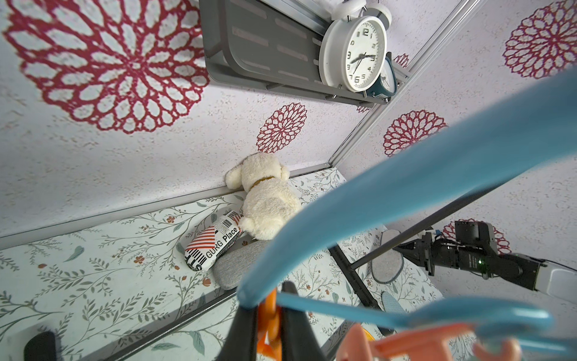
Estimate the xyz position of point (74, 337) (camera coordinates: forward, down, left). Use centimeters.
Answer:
(27.4, 20.4, 27.4)

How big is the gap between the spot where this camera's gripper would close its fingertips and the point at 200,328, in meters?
0.33

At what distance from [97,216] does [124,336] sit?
0.22m

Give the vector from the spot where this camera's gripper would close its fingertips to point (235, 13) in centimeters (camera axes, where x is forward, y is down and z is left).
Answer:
(14.7, -23.7, 4.7)

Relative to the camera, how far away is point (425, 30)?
0.63m

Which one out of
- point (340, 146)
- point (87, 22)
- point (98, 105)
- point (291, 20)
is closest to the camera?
point (87, 22)

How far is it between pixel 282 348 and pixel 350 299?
0.55 m

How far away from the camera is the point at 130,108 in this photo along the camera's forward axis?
0.30m

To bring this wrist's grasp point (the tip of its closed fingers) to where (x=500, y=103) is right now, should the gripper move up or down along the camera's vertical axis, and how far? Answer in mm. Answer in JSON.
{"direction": "up", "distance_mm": 67}

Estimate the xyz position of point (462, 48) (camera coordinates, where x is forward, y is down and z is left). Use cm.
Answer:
(65.4, -39.6, -61.2)

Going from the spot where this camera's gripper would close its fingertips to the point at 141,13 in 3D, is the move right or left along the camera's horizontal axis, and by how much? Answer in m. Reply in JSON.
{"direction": "left", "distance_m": 0.153}

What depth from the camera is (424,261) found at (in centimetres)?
49.7

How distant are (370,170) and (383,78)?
1.560ft

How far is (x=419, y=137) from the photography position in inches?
30.17

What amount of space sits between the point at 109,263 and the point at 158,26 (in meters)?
0.35

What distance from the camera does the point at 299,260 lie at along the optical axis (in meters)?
0.07

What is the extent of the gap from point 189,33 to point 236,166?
0.34m

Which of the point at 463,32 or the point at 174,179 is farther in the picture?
the point at 463,32

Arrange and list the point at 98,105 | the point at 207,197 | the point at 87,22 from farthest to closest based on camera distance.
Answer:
the point at 207,197 → the point at 98,105 → the point at 87,22

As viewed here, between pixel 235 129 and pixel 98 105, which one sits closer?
pixel 98 105

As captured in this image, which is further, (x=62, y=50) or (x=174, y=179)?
(x=174, y=179)

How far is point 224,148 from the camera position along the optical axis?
49.6 centimetres

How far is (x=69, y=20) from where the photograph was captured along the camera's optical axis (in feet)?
0.67

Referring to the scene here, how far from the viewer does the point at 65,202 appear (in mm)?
343

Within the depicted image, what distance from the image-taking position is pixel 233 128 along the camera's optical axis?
0.46m

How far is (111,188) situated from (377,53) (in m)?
0.55

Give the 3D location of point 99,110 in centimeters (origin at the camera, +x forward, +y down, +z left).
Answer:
(27.9, -8.8, 24.2)
